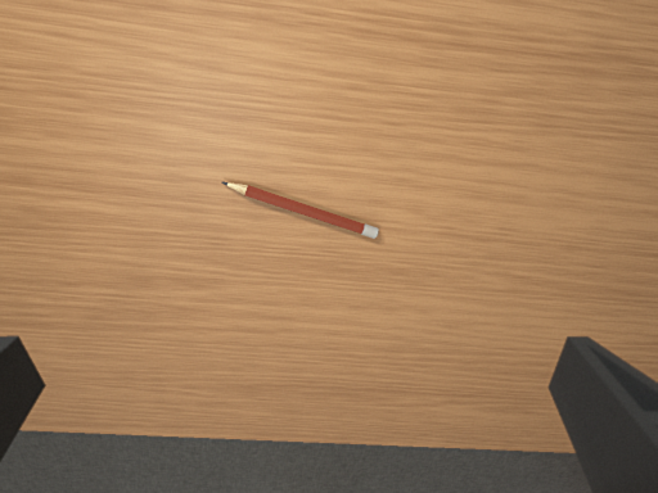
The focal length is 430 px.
Q: how far away is the spot at column 311, row 458 from the camera in this shot
Options: 172.0cm | 42.3cm | 85.3cm
A: 172.0cm
Q: Tell me which of the spot at column 9, row 141 and the spot at column 564, row 240 sits nearer to the lens.
Options: the spot at column 564, row 240 | the spot at column 9, row 141
A: the spot at column 9, row 141
Q: Compute the depth of the pencil at column 305, row 209 in camera coordinates.
Options: 18.7cm | 35.9cm | 9.8cm
A: 35.9cm
Q: How far is the spot at column 50, row 51 from me, looking through this camera?
Options: 55.7cm | 29.6cm
A: 29.6cm
